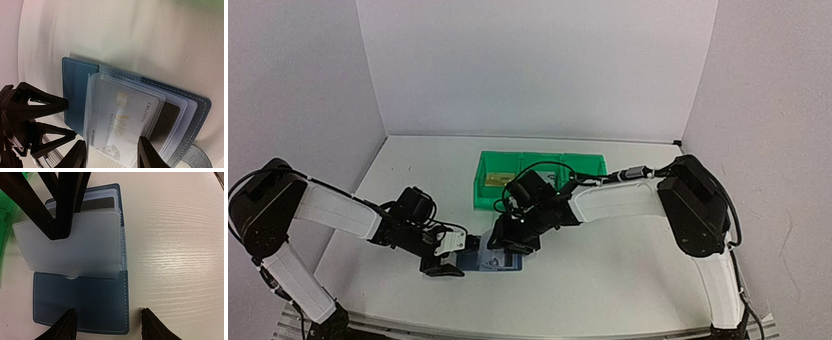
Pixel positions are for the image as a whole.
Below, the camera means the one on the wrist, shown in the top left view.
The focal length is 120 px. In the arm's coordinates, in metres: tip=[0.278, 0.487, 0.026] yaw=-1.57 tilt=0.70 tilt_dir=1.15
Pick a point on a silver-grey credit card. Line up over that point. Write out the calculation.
Silver-grey credit card: at (126, 117)
Where the gripper would land: (118, 137)
Offset right in the picture: about 0.006 m
Offset up in the picture: about 0.023 m
Picture right, in the arm's axes = (cos(yaw), sin(yaw)) = (cos(-1.57), sin(-1.57)) = (0.001, -1.000)
Picture up, in the arm's axes = (-sin(yaw), cos(yaw)) = (1.000, 0.001)
Move = offset right * picture right + offset up * picture up = 0.006 * (0.001, -1.000) + 0.023 * (1.000, 0.001) = (0.023, -0.006) m
Goal = tip + move = (0.278, 0.487) + (0.023, -0.006) = (0.301, 0.481) m
Length of the move = sqrt(0.023^2 + (-0.006)^2) = 0.024 m
Already lined up (within 0.02 m)? 0.024 >= 0.02, so no
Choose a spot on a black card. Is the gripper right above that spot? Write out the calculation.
Black card: at (169, 119)
Where the gripper would land: (118, 137)
Offset right in the picture: about 0.041 m
Offset up in the picture: about 0.026 m
Picture right, in the arm's axes = (cos(yaw), sin(yaw)) = (cos(-1.57), sin(-1.57)) = (0.001, -1.000)
Picture up, in the arm's axes = (-sin(yaw), cos(yaw)) = (1.000, 0.001)
Move = offset right * picture right + offset up * picture up = 0.041 * (0.001, -1.000) + 0.026 * (1.000, 0.001) = (0.026, -0.041) m
Goal = tip + move = (0.278, 0.487) + (0.026, -0.041) = (0.304, 0.446) m
Length of the move = sqrt(0.026^2 + (-0.041)^2) = 0.049 m
Lined up (within 0.02 m)? 0.049 >= 0.02, so no
